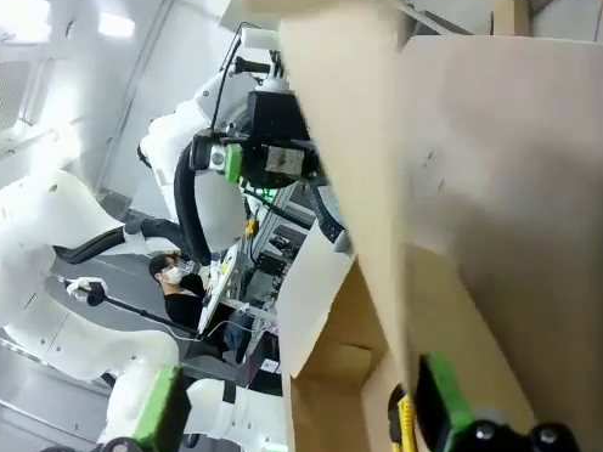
Relative to the camera, is the knife at (x=403, y=446) nearer than pixel (x=485, y=131)? Reply YES or NO. YES
What's the distance from my viewpoint to pixel (x=280, y=198)? I need it in millimetres. 2140 mm
So how far away from us is pixel (x=457, y=442) in this picture? I need it in millimetres. 93 mm
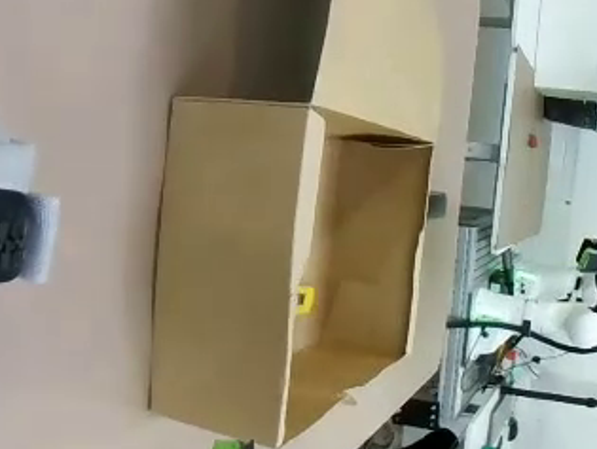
Relative to the camera, is pixel (x=448, y=328) nearer than the box at (x=226, y=269)? Reply YES or NO. NO
What's the distance from my viewpoint to pixel (x=349, y=89)? I need it in millimetres. 371 mm
So how far away from us is pixel (x=251, y=235) in this picture? I need it in millimetres. 355 mm
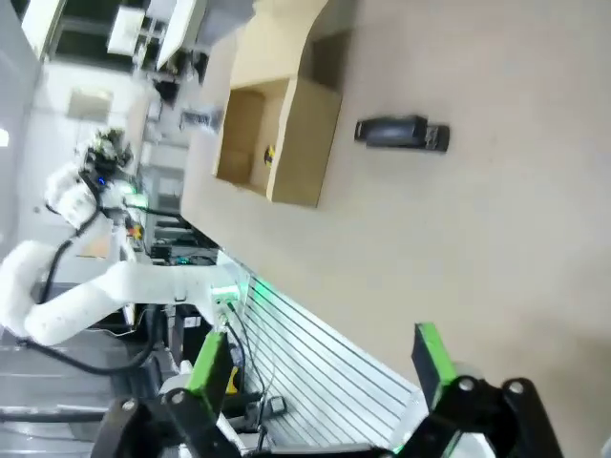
Relative to the camera, is pixel (x=76, y=266) nearer than the box at (x=305, y=144)? Reply YES or NO. NO
What's the distance from my viewpoint to pixel (x=195, y=341)? I need it in millimetres. 2349 mm
So how far away from us is pixel (x=232, y=322) in this picture? I need it in millimetres. 976 mm
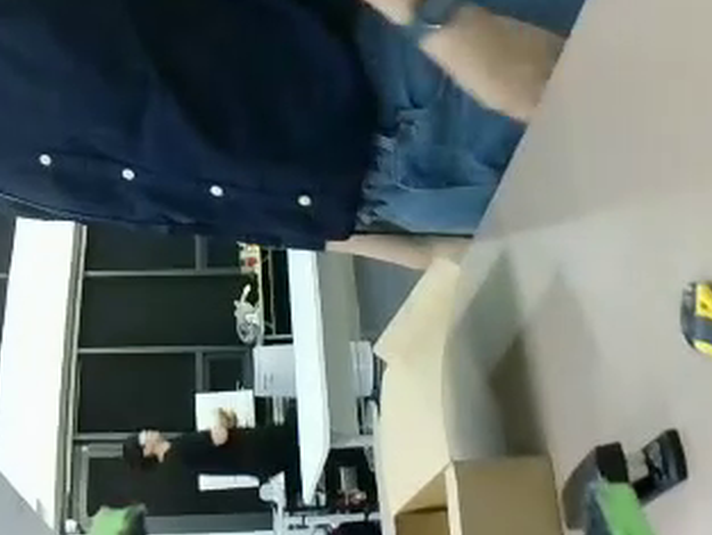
Relative to the camera, is pixel (x=396, y=397) nearer than pixel (x=626, y=117)? Reply YES or NO. NO
What's the distance from my viewpoint to pixel (x=228, y=114)? I need it in millimetres. 784 mm
So how far away from us is pixel (x=335, y=283) in this picture? I need it in millimetres. 2259 mm
